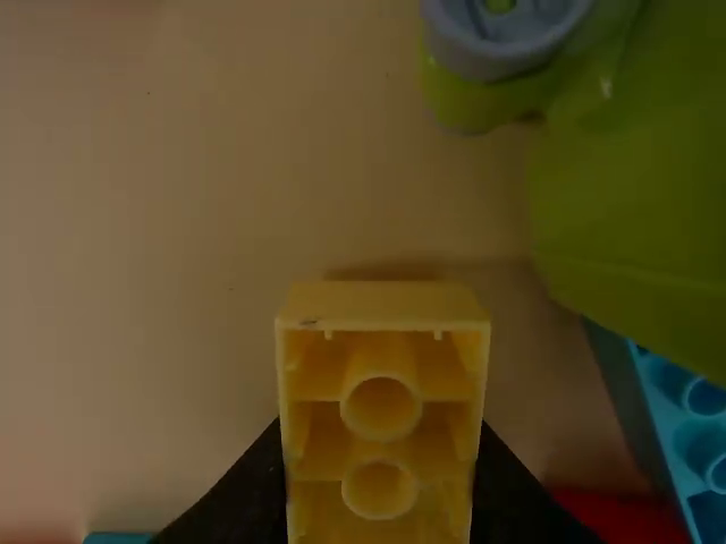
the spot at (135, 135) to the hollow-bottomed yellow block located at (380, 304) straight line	6 centimetres.
